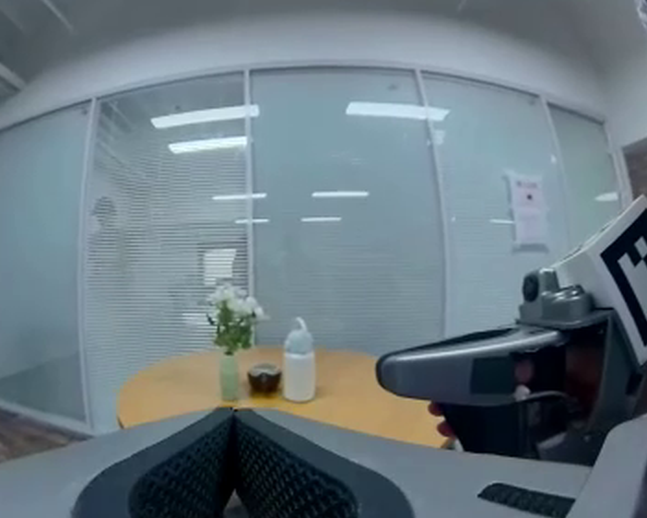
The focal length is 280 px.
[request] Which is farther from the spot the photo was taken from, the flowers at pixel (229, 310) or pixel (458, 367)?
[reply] The flowers at pixel (229, 310).
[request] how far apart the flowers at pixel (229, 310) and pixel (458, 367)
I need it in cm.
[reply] 62.7 centimetres.
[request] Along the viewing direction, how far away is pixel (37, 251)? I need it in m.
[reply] 1.184 metres.
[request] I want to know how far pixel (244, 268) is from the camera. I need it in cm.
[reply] 142.6 centimetres.
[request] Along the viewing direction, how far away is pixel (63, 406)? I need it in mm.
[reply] 1144 millimetres.
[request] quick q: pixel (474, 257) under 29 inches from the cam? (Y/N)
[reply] N.
